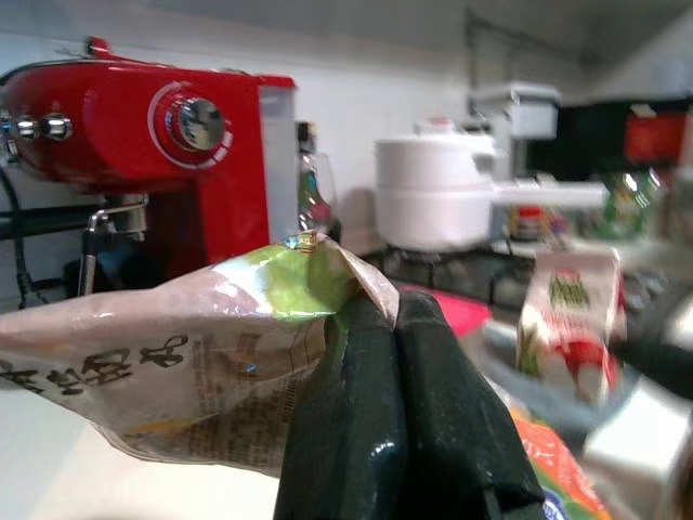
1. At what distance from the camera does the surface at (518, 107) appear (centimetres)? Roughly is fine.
~92 centimetres
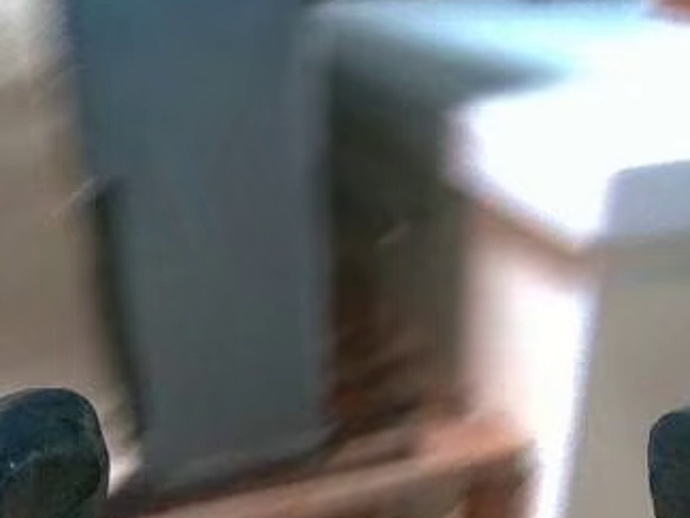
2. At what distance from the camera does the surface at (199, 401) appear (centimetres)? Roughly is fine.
~37 centimetres
